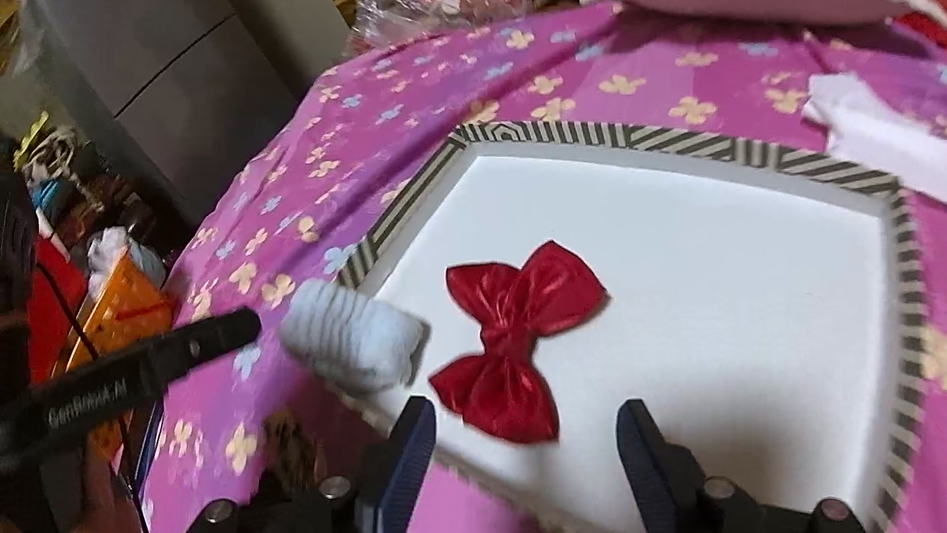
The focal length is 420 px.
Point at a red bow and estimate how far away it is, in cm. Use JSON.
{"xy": [493, 388], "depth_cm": 20.3}
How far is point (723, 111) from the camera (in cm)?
28.9
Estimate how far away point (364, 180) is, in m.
0.366
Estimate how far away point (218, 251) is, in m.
0.469
